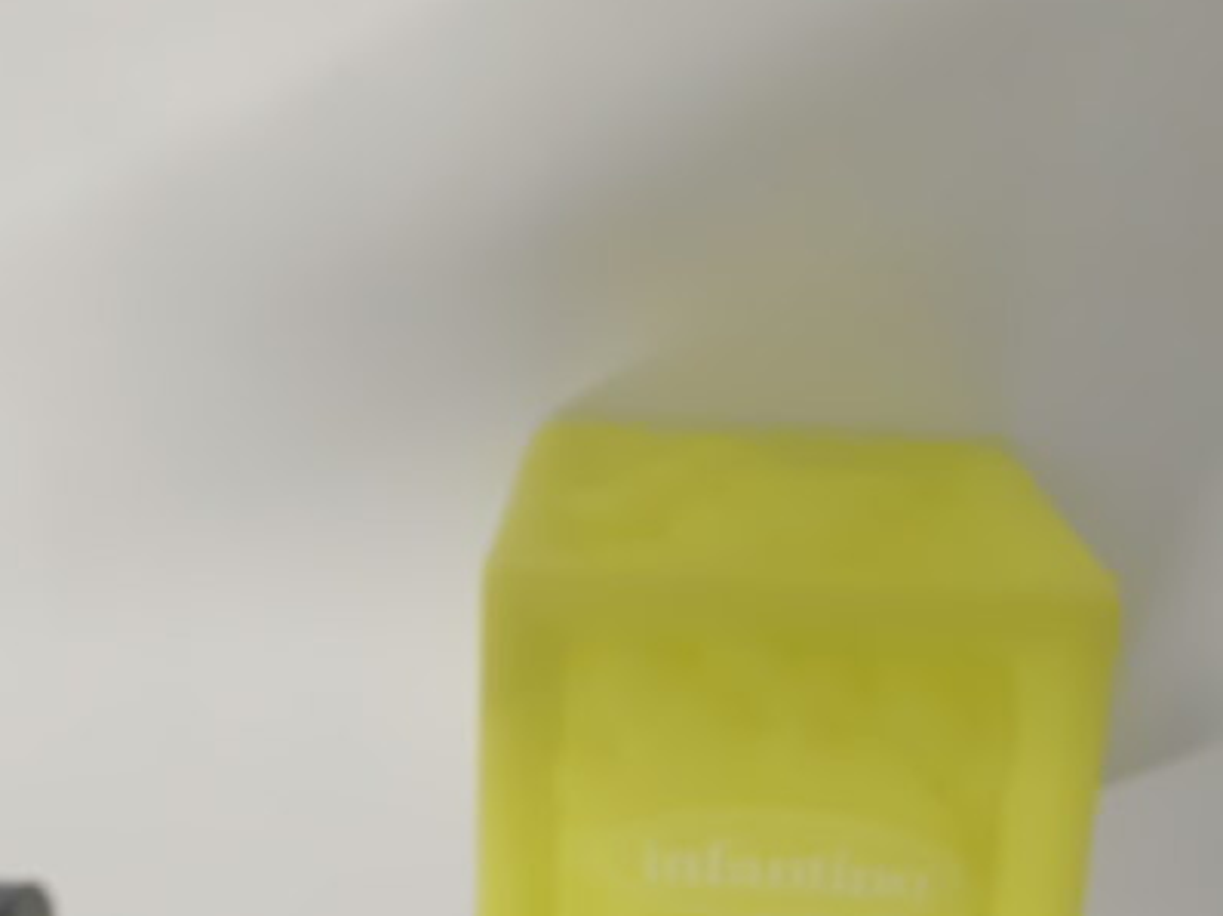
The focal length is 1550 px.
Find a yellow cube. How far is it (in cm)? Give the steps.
Location: (797, 665)
Opposite edges: (484, 768), (1095, 796)
Span in pixels = sqrt((1095 - 484)**2 + (796 - 768)**2) = 612 px
Real span ~ 5.5 cm
Depth = focal length * real span / span in pixels = 1550 * 5.5 / 612 = 13.9 cm
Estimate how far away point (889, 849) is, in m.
0.141
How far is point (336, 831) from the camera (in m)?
0.198
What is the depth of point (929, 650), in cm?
13.5
